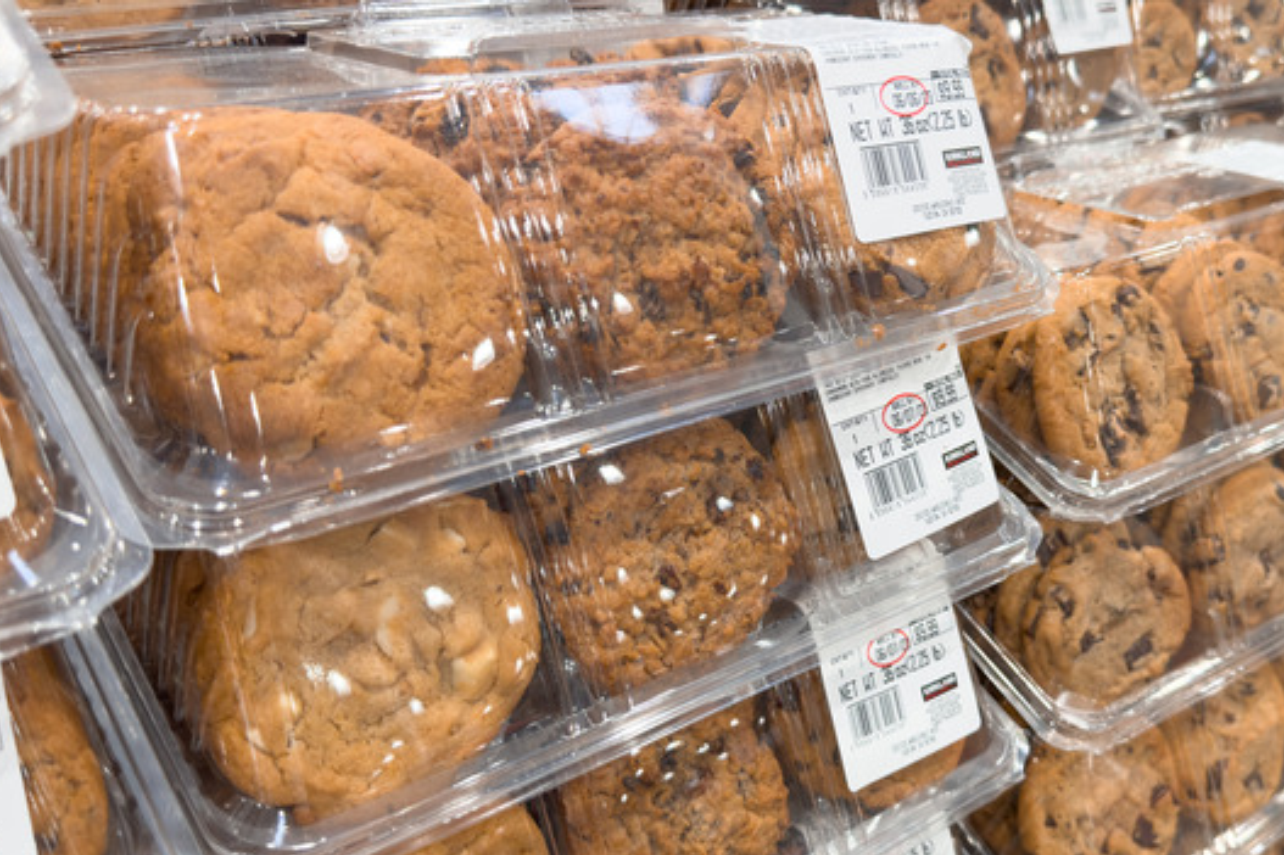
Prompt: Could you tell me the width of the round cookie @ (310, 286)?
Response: approximately 109 millimeters

